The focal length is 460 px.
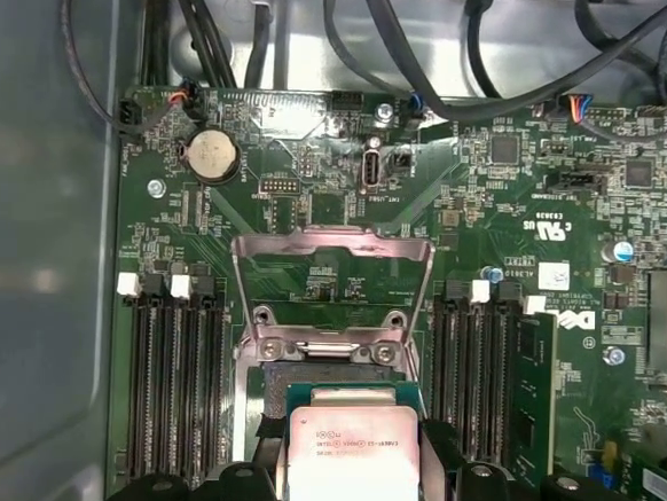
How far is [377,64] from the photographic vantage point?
210 mm

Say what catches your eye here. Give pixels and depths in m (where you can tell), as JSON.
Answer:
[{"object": "open socket", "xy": [331, 377]}, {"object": "cpu", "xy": [352, 454], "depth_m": 0.149}]

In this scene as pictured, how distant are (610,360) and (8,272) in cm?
22.3

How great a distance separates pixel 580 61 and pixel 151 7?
200mm

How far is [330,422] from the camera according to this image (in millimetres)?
150

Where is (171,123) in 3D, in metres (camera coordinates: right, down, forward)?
(-0.069, -0.054, 0.194)

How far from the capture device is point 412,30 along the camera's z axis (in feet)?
0.695

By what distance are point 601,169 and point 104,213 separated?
0.685 ft

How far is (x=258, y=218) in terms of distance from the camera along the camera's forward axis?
0.192 metres

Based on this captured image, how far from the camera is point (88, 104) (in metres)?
0.170

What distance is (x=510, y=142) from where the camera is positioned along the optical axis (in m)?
0.195

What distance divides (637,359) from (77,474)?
0.233 meters

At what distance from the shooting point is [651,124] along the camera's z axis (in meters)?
0.198

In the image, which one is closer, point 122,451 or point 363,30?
point 122,451

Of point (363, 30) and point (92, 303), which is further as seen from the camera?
point (363, 30)

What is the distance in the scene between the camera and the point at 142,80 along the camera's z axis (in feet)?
0.678

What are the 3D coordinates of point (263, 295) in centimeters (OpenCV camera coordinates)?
(-3.0, 1.9, 19.1)

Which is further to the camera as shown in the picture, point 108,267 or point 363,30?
point 363,30
